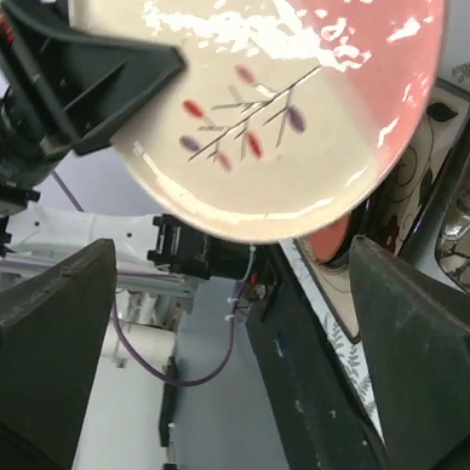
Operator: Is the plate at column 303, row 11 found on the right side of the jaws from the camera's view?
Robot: Yes
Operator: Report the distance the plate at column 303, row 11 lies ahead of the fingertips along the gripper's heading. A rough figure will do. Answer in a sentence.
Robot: To be level with the plate at column 303, row 11, the gripper must still advance 11 cm.
